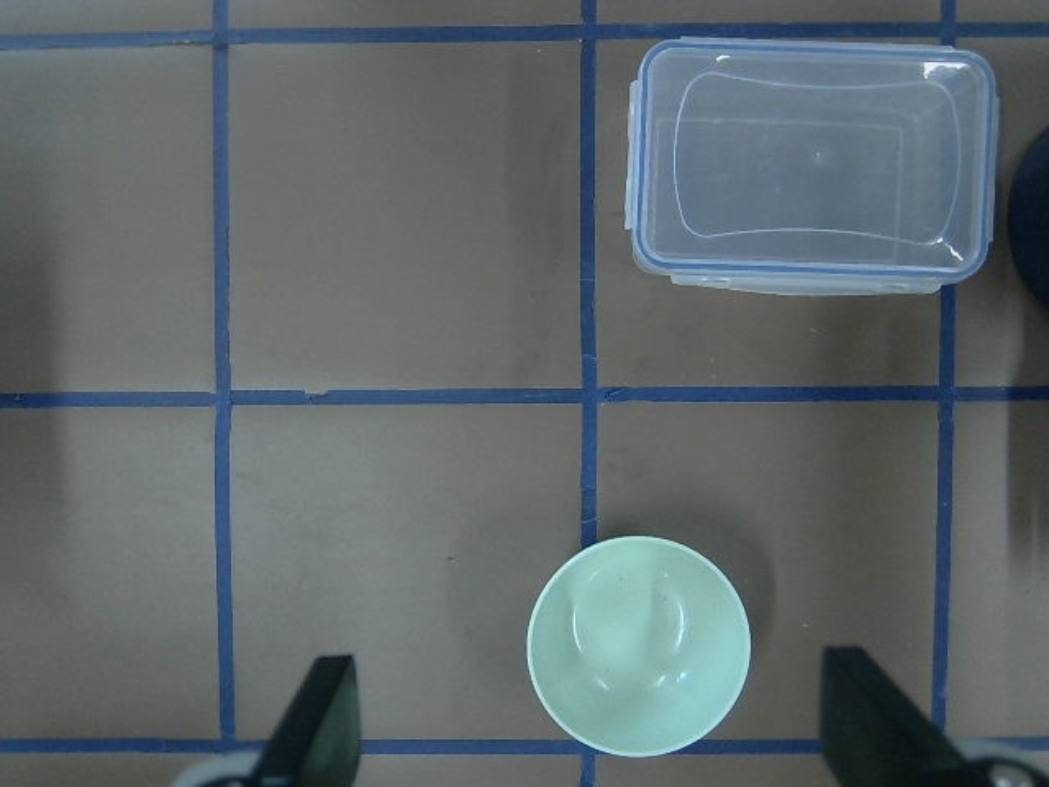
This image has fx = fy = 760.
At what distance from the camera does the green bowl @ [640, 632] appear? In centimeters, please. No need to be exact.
50

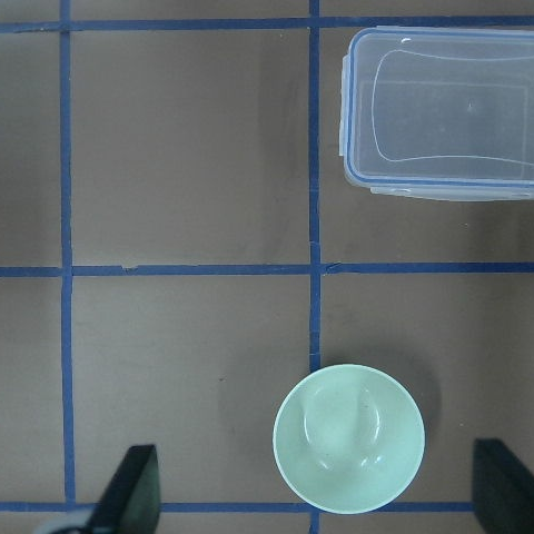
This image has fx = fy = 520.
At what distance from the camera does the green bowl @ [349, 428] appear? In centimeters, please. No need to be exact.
50

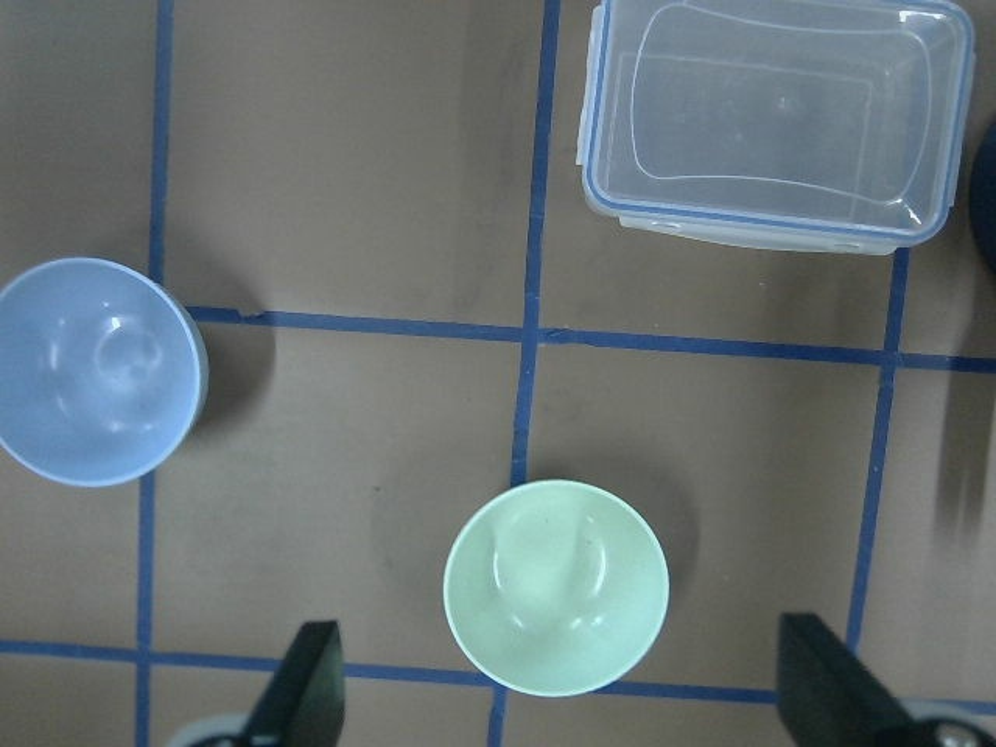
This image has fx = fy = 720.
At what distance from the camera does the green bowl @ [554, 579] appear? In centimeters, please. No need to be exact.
48

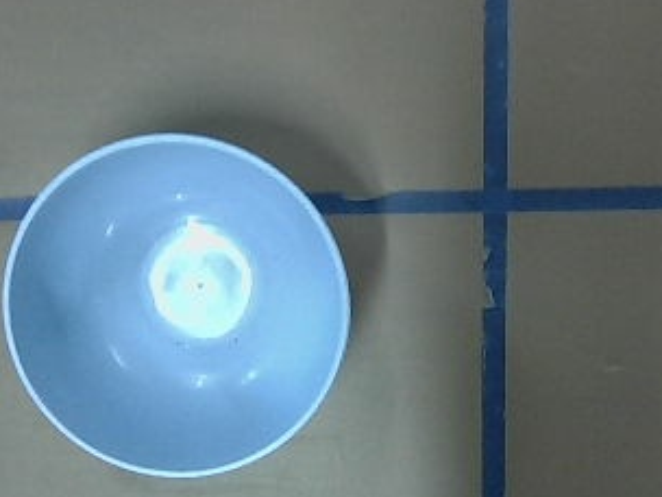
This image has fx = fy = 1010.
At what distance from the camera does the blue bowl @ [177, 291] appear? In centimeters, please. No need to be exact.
44

